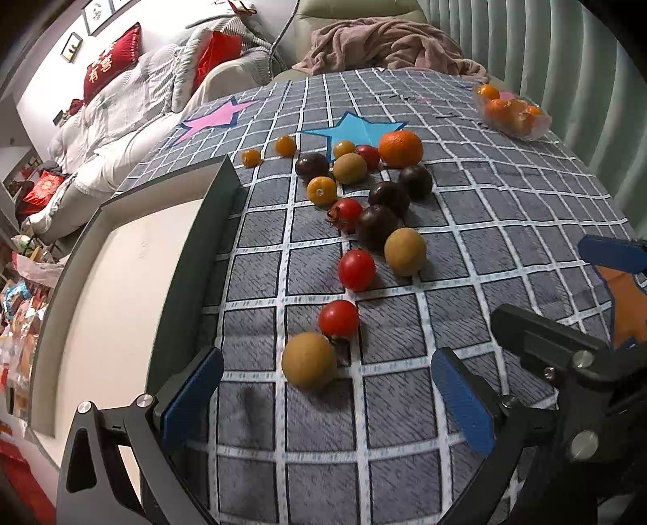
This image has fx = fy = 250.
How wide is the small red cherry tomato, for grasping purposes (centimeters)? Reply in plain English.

Something like 2 cm.

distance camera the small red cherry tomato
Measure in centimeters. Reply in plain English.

The depth is 12 cm.

